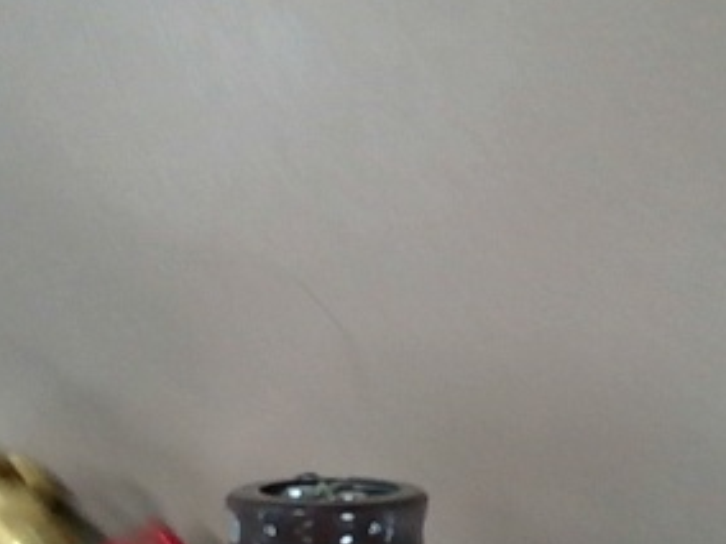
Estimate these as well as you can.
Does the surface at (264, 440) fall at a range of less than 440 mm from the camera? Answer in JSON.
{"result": true}
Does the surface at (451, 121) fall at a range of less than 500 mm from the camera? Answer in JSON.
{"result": true}
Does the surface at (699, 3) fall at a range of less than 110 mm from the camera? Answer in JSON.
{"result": false}
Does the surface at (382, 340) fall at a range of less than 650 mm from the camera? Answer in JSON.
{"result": true}
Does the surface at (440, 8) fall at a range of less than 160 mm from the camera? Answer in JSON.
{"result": false}
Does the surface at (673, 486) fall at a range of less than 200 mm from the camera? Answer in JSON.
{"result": false}
